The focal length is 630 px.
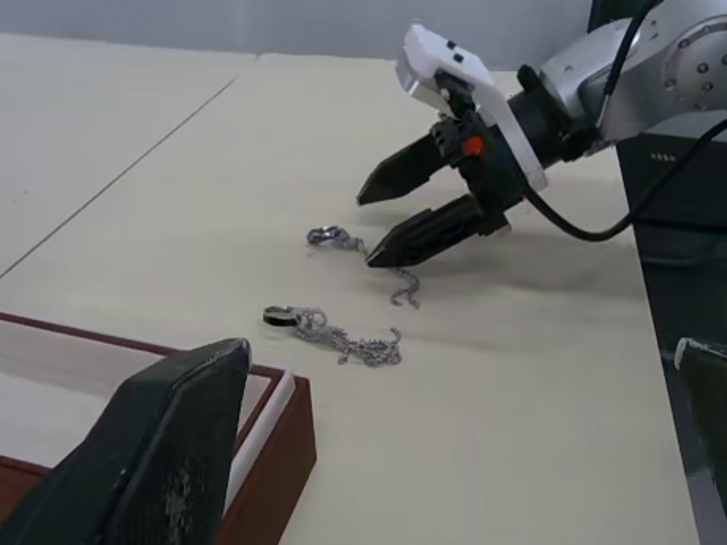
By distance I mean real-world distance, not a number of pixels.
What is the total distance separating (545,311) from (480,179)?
8.7 centimetres

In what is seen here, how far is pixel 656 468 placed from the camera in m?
0.271

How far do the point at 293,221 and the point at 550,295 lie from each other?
0.613ft

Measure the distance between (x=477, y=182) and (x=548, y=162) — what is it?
0.055 m

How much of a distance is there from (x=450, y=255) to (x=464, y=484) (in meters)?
0.178

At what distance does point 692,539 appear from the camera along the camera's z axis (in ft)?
0.794

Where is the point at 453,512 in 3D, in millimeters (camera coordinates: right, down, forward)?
(38, 100, 257)

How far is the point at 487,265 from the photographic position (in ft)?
1.322

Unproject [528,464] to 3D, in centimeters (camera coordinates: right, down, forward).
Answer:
(7.4, 8.6, 27.5)

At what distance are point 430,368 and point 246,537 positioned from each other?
0.139 meters

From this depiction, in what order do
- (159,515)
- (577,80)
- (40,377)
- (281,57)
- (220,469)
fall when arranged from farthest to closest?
(281,57) > (577,80) > (40,377) > (220,469) > (159,515)

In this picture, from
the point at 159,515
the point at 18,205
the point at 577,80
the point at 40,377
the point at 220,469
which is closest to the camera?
the point at 159,515

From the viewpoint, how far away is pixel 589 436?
0.939 ft

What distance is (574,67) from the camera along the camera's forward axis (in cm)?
35.0

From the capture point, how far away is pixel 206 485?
0.082 metres

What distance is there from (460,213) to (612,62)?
0.115m

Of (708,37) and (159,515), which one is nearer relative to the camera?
(159,515)

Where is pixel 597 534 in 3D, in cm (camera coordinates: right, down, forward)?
(9.5, 10.7, 24.6)

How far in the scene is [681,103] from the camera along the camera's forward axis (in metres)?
0.337

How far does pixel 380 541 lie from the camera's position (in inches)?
9.83

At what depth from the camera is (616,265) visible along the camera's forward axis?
400 millimetres

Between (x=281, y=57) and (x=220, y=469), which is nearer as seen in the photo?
(x=220, y=469)

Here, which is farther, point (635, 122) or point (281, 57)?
point (281, 57)
